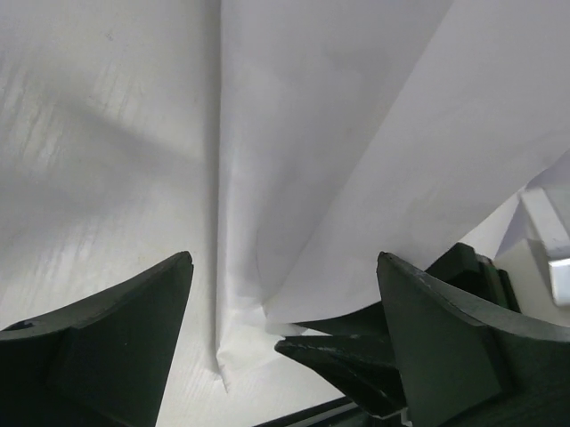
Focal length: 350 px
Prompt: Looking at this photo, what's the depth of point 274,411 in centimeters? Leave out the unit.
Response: 32.4

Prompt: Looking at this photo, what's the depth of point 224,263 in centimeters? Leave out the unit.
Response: 21.9

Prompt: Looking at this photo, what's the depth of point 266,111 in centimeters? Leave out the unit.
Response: 20.2

